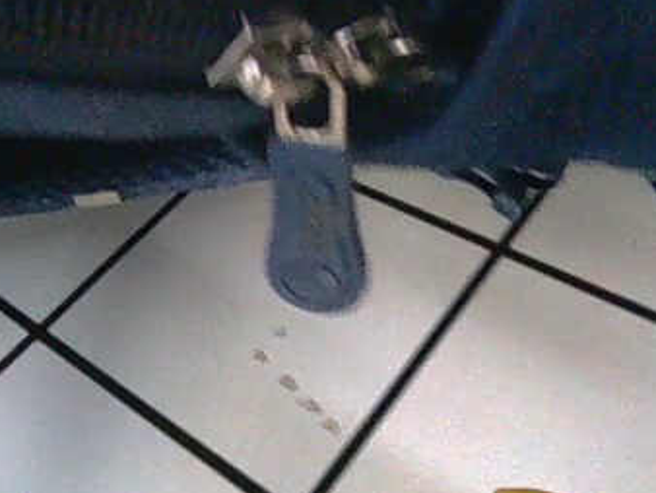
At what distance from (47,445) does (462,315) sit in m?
0.120

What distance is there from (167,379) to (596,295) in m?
0.121

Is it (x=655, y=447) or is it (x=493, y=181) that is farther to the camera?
(x=493, y=181)

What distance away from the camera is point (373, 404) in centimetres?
20.4

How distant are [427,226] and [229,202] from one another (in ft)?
0.214

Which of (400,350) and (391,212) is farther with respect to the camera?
(391,212)

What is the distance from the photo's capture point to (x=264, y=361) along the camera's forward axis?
0.214 meters

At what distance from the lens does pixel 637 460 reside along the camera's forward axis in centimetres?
19.0

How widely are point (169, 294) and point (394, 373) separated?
0.072 metres

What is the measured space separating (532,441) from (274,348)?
71 mm

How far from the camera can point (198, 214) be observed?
253 millimetres

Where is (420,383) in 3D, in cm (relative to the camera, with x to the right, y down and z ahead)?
(2.4, 3.6, 20.7)

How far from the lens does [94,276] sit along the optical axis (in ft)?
0.783

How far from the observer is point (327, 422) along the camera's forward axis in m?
0.201

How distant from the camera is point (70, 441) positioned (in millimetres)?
201

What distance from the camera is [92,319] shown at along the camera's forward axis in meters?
0.228

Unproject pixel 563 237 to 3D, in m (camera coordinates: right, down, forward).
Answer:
(0.069, -0.003, 0.235)

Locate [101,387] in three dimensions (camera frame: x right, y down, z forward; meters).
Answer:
(-0.064, 0.040, 0.212)

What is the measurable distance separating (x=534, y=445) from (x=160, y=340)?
0.105 metres

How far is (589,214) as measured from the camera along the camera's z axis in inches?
9.47
